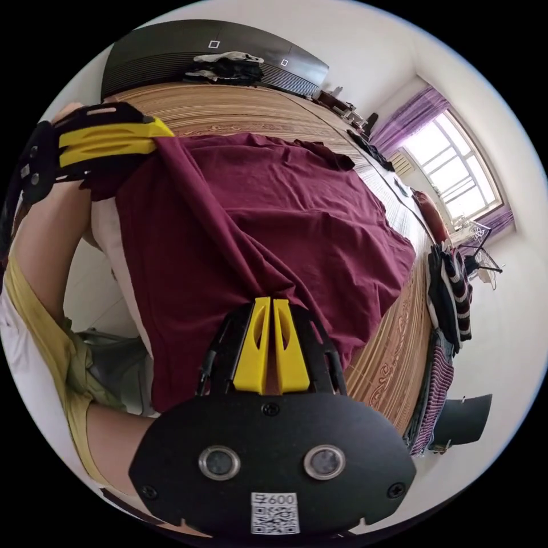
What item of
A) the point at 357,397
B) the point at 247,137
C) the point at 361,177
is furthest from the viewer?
the point at 361,177

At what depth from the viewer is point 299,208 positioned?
34.7 cm

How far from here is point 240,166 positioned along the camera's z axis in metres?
0.322

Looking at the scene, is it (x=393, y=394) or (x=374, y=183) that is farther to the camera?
(x=374, y=183)

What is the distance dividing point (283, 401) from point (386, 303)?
0.414m

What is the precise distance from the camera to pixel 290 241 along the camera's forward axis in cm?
30.8

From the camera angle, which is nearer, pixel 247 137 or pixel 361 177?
pixel 247 137

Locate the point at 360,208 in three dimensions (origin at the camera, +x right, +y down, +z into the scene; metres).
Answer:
(0.309, -0.258, 0.496)

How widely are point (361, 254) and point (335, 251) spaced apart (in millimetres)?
90

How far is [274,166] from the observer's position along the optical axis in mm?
370

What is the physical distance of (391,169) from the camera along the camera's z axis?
1.218m

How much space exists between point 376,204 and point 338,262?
1.600 ft

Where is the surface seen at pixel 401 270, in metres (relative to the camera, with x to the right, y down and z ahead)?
(0.423, -0.030, 0.435)

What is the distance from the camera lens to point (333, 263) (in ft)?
1.075

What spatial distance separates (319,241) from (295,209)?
0.092 metres

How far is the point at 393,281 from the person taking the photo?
37.7 cm

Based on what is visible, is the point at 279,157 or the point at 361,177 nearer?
the point at 279,157

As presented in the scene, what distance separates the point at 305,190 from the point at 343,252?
0.192 metres

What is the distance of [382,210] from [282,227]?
1.920 feet

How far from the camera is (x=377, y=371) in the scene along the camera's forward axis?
0.922 feet

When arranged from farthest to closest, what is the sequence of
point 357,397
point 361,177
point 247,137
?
point 361,177
point 247,137
point 357,397

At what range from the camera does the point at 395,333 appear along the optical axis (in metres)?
0.343

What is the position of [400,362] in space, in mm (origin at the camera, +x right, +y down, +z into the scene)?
(333, 219, 311)
